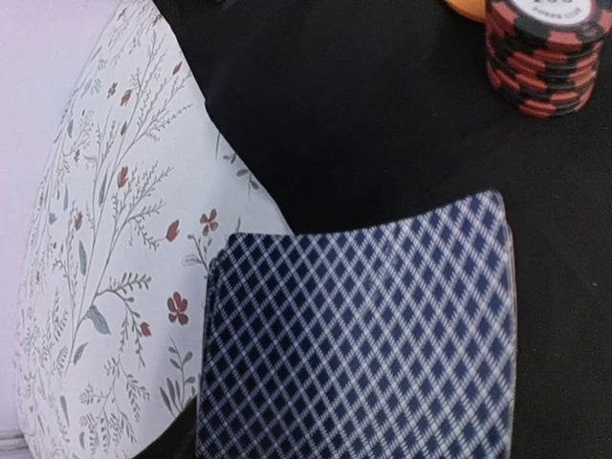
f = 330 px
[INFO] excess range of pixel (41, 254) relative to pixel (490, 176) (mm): 181
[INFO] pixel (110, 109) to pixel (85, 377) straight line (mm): 215
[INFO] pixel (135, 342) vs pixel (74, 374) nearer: pixel (135, 342)
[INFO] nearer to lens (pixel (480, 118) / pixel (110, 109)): pixel (480, 118)
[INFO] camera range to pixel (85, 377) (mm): 189
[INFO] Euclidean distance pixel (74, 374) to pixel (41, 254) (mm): 145
